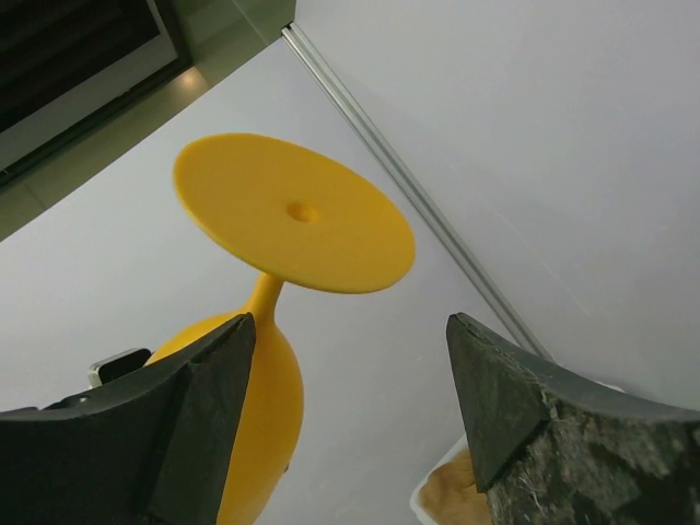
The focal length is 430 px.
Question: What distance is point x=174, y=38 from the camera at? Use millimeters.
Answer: Depth: 2036 millimeters.

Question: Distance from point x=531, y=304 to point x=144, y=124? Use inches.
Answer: Around 84.0 inches.

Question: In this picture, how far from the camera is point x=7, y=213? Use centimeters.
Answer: Maybe 204.9 centimeters.

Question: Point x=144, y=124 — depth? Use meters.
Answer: 2.175 meters or so.

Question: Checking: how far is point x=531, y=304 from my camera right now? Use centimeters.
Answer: Roughly 76.6 centimeters from the viewpoint.

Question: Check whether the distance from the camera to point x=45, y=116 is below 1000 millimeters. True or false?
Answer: False

